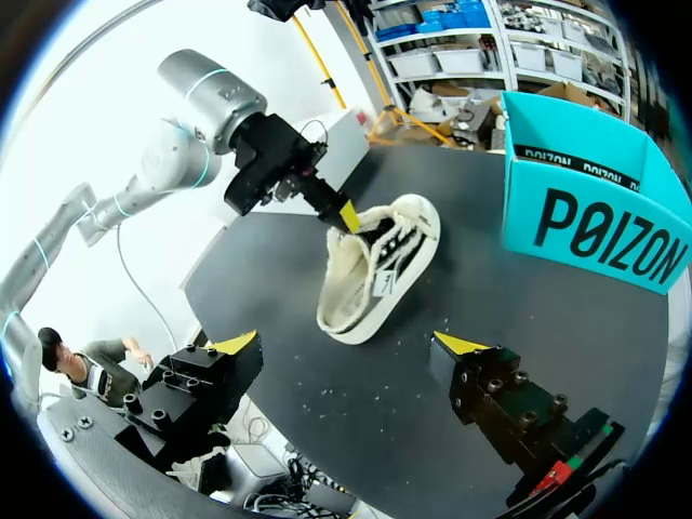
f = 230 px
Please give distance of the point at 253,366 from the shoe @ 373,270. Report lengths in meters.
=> Around 0.186 meters.
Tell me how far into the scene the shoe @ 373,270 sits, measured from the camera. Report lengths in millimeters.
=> Around 262 millimeters.
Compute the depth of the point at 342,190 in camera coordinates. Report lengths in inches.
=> Around 21.5 inches.
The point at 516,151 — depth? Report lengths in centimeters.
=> Around 36.5 centimeters.
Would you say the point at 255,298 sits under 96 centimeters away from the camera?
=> Yes.
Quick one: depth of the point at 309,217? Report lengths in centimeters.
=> Around 53.2 centimeters.
